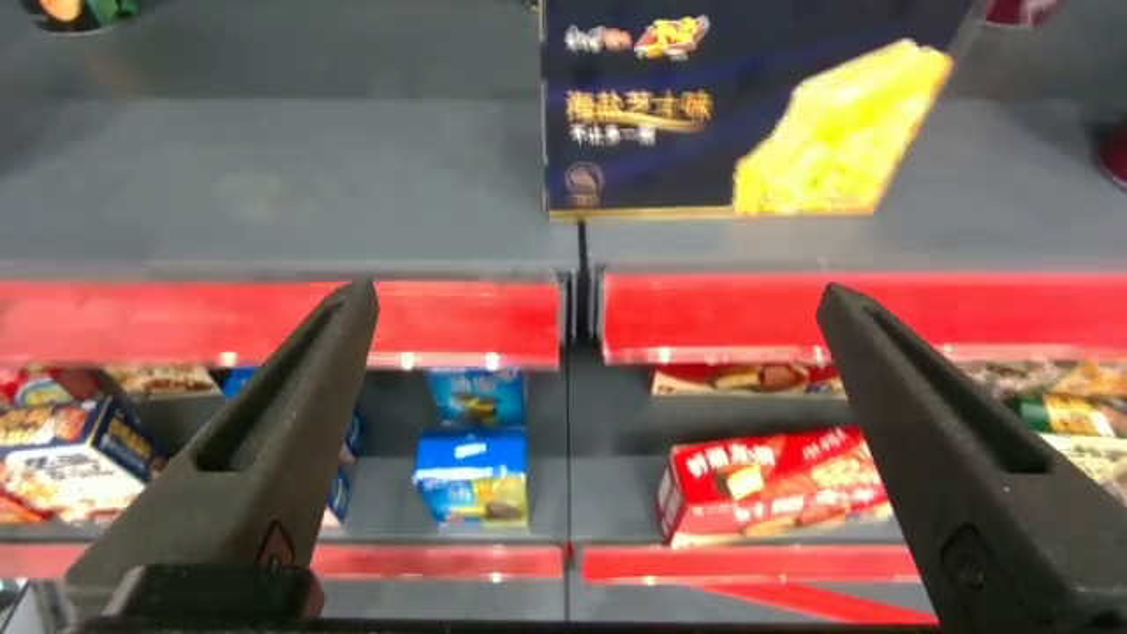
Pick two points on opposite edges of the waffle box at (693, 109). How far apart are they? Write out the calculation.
Physical size ≈ 15.7 cm
Edges: (545, 109), (928, 109)
Apparent size = 928 - 545 = 383 px
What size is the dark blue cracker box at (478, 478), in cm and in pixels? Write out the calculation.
Physical size ≈ 9.7 cm
Edges: (412, 478), (525, 478)
Apparent size = 525 - 412 = 113 px
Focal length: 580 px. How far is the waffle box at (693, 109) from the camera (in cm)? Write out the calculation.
Depth = focal length × physical size / apparent size = 580 × 15.7 / 383 = 23.8 cm
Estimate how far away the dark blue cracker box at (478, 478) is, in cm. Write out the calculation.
Depth = focal length × physical size / apparent size = 580 × 9.7 / 113 = 49.8 cm
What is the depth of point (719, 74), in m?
0.22
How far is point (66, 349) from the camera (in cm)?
27.2
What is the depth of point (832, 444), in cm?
51.5
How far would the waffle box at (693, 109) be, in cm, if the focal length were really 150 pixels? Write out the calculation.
Depth = focal length × physical size / apparent size = 150 × 15.7 / 383 = 6.1 cm
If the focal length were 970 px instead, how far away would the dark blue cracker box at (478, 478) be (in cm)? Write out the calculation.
Depth = focal length × physical size / apparent size = 970 × 9.7 / 113 = 83.3 cm
